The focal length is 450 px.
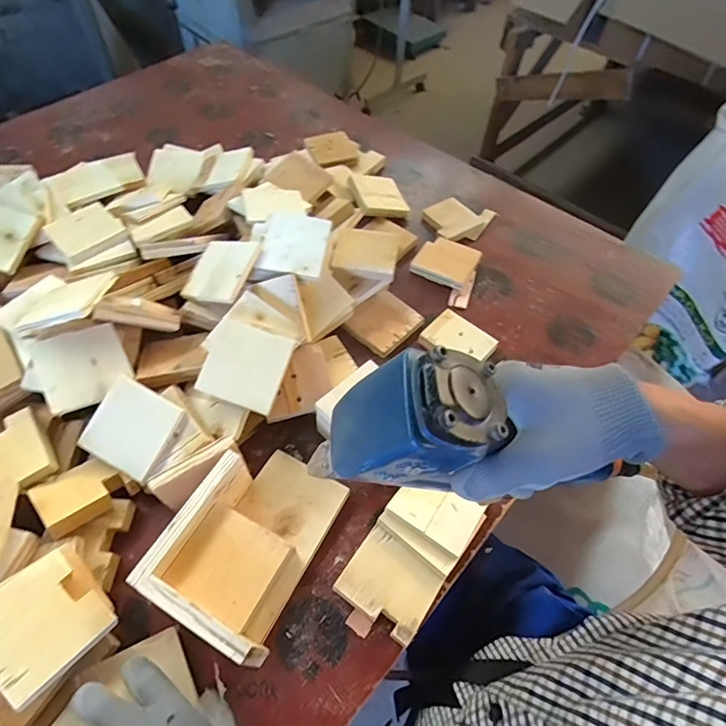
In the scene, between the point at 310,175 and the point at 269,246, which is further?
the point at 310,175

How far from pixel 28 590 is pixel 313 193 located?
63.5cm

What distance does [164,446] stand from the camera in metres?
0.512

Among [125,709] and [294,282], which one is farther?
[294,282]

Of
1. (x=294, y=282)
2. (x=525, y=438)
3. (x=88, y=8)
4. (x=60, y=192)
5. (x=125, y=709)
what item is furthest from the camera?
(x=88, y=8)

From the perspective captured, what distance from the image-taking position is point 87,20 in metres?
1.595

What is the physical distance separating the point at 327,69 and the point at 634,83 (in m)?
1.163

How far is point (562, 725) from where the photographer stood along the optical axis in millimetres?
277

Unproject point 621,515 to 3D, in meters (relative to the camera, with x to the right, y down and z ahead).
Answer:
(0.344, 0.202, 0.605)

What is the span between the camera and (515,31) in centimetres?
128.1

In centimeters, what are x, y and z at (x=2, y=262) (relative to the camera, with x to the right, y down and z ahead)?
(-51.4, -14.3, 64.9)

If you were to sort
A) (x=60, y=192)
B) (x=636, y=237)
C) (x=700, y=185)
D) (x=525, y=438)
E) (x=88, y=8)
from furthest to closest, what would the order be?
(x=88, y=8)
(x=636, y=237)
(x=700, y=185)
(x=60, y=192)
(x=525, y=438)

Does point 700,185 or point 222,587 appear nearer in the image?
point 222,587

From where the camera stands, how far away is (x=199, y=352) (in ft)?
1.848

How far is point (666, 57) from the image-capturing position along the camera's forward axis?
112.7 centimetres

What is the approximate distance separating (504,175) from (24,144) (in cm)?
148.1

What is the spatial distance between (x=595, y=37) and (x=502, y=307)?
3.225 feet

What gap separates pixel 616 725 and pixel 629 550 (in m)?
0.359

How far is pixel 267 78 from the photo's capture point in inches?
40.58

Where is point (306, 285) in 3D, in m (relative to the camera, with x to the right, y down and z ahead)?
(-0.075, -0.103, 0.606)

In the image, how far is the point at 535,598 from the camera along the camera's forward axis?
53.5 centimetres

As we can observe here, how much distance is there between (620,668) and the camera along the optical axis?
27.6 centimetres

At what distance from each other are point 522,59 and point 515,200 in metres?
0.874
